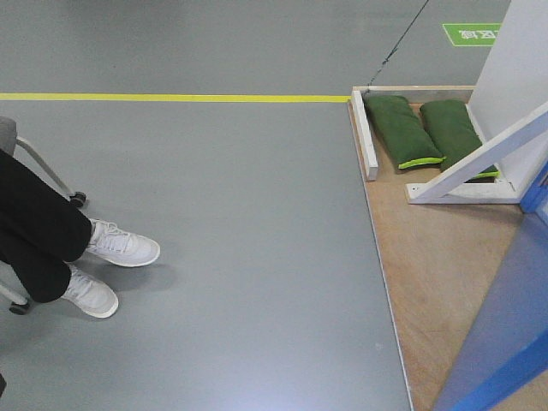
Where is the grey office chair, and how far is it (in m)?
(10, 142), 1.278 m
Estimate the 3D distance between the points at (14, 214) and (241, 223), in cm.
76.9
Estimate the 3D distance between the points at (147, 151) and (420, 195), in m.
1.175
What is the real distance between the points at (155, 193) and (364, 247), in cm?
85.2
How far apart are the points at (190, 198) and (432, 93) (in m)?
1.273
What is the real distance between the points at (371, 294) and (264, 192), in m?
0.596
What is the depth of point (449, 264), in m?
1.481
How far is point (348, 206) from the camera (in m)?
1.647
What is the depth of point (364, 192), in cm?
168.9
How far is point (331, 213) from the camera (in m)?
1.632
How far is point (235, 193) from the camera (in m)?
1.717
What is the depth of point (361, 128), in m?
1.844
